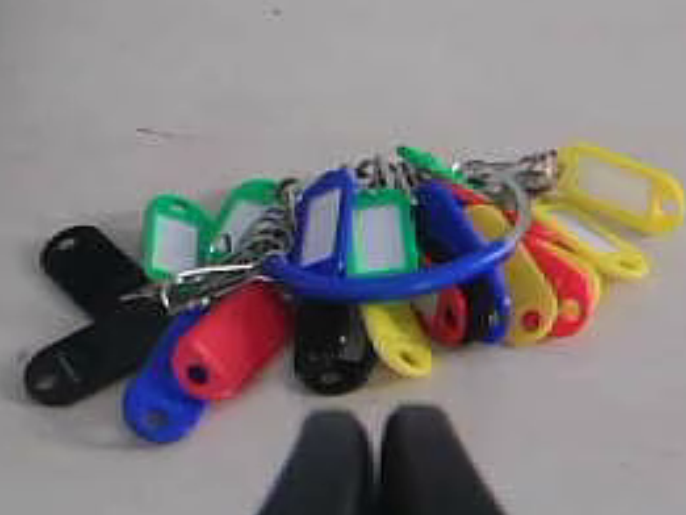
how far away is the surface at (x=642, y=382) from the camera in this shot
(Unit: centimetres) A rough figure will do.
About 38 centimetres.
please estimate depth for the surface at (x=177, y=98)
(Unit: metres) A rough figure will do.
About 0.51 metres.
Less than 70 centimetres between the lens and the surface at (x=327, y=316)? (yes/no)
Yes.
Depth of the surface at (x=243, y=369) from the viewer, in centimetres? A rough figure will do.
About 38 centimetres.
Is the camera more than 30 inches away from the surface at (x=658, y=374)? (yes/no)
No.
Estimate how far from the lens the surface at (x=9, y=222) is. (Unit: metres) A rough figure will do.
About 0.45 metres.
